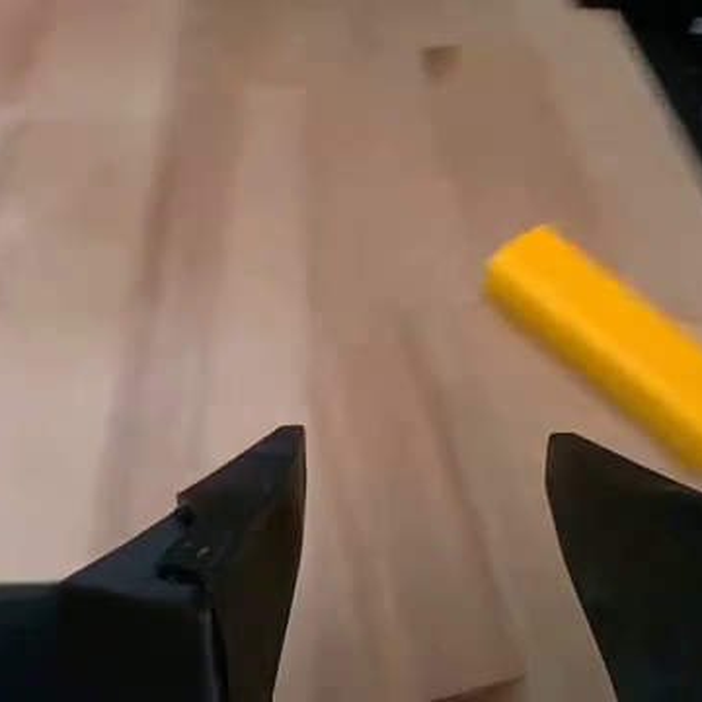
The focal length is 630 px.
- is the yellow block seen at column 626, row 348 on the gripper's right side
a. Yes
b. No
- a
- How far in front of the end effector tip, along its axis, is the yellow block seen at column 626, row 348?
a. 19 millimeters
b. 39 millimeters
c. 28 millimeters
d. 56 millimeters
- d
